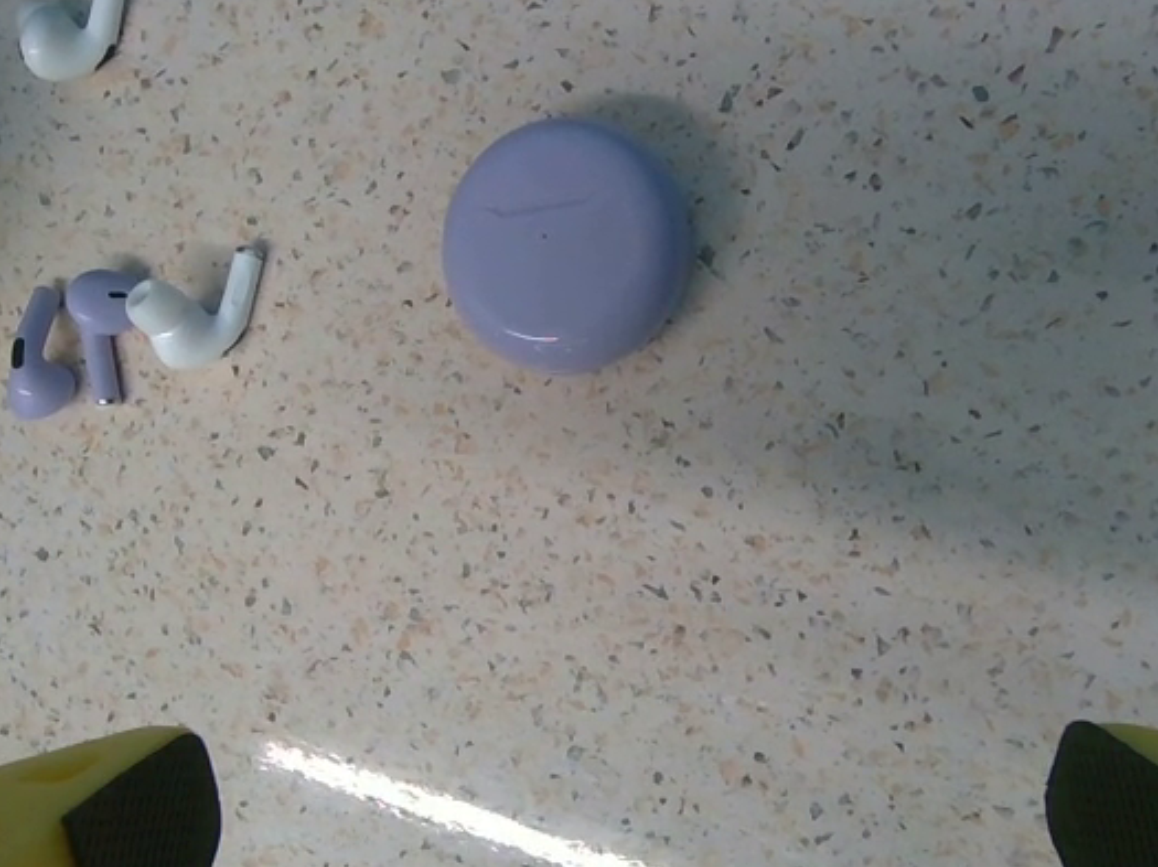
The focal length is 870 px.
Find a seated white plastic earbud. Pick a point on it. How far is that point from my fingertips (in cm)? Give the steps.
Where the fingertips would meet: pixel (631, 768), depth ≈ 9.3 cm
Seated white plastic earbud: pixel (65, 51), depth ≈ 20.7 cm
Ahead = object depth - fingertip depth = 20.7 - 9.3 = 11.4 cm
Right of the fingertips ≈ -13.5 cm
Down from the fingertips ≈ -13.0 cm
Distance = √(ahead² + right² + down²) = √(11.4² + (-13.5)² + (-13.0)²) = 21.9 cm
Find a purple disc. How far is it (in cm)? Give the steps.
Pixel: (567, 261)
Edges: (566, 120), (566, 371)
Apparent span = 371 - 120 = 251 px
Actual span ≈ 4.8 cm
Distance from the camera = focal length × actual span / apparent span = 870 × 4.8 / 251 = 16.6 cm
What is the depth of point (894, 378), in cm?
16.4
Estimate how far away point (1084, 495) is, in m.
0.155
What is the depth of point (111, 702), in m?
0.210
